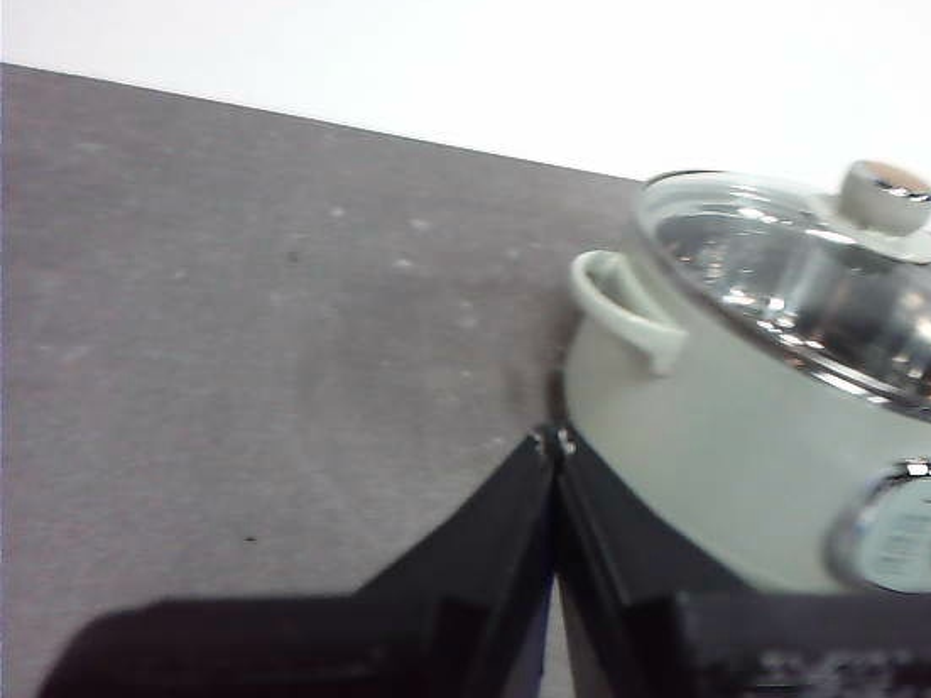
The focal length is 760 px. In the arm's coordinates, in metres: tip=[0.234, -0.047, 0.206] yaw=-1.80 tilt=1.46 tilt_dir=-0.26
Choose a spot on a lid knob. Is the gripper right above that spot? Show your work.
Lid knob: at (887, 200)
Going straight down, the gripper lands: below the image
Offset right in the image: about 0.162 m
Offset up in the image: about 0.235 m
Image right, in the arm's axes = (cos(yaw), sin(yaw)) = (cos(-1.80), sin(-1.80)) = (-0.227, -0.974)
Image up, in the arm's axes = (-sin(yaw), cos(yaw)) = (0.974, -0.227)
Move = offset right * image right + offset up * image up = 0.162 * (-0.227, -0.974) + 0.235 * (0.974, -0.227) = (0.192, -0.211) m
New position = tip + move = (0.234, -0.047) + (0.192, -0.211) = (0.426, -0.258) m
Distance to move = sqrt(0.192^2 + (-0.211)^2) = 0.285 m
Lined up (within 0.02 m)? 0.285 >= 0.02, so no
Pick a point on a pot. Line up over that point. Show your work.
Pot: at (805, 377)
Going straight down, the gripper lands: below the image
Offset right in the image: about 0.122 m
Offset up in the image: about 0.155 m
Image right, in the arm's axes = (cos(yaw), sin(yaw)) = (cos(-1.80), sin(-1.80)) = (-0.227, -0.974)
Image up, in the arm's axes = (-sin(yaw), cos(yaw)) = (0.974, -0.227)
Move = offset right * image right + offset up * image up = 0.122 * (-0.227, -0.974) + 0.155 * (0.974, -0.227) = (0.123, -0.154) m
New position = tip + move = (0.234, -0.047) + (0.123, -0.154) = (0.357, -0.201) m
Distance to move = sqrt(0.123^2 + (-0.154)^2) = 0.197 m
Lined up to begin with (within 0.02 m)? 0.197 >= 0.02, so no
